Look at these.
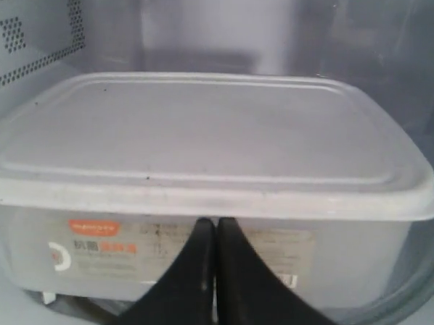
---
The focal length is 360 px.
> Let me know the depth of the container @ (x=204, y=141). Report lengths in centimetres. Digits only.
16.0
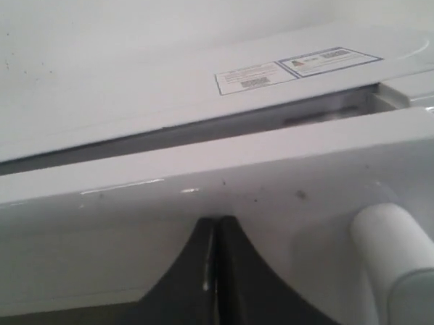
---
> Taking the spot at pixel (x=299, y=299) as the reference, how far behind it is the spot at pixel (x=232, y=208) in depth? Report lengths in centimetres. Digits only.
4.5
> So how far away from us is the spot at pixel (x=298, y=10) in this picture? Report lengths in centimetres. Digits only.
43.6
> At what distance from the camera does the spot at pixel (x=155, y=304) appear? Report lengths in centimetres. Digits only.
7.0
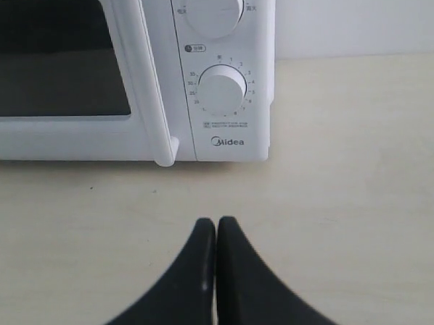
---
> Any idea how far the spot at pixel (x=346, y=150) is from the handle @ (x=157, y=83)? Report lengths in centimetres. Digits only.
24.3
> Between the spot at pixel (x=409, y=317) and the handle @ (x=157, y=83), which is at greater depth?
handle @ (x=157, y=83)
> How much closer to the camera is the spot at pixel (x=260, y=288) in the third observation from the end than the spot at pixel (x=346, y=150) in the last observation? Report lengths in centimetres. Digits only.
35.8
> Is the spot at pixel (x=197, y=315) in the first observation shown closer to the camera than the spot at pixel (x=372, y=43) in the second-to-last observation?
Yes
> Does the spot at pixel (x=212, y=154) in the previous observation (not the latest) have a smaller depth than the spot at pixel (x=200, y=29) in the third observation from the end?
Yes
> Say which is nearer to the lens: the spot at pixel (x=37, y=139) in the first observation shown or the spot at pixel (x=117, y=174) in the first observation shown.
spot at pixel (x=117, y=174) in the first observation shown
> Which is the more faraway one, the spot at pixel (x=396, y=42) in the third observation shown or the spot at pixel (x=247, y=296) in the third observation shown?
spot at pixel (x=396, y=42) in the third observation shown
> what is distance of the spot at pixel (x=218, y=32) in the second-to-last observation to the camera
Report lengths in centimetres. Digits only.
44.3
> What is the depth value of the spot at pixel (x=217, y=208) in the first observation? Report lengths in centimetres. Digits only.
12.5
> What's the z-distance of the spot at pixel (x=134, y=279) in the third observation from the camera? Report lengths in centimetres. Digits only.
32.1
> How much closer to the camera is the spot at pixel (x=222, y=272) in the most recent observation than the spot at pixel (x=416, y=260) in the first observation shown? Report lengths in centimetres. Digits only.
10.6
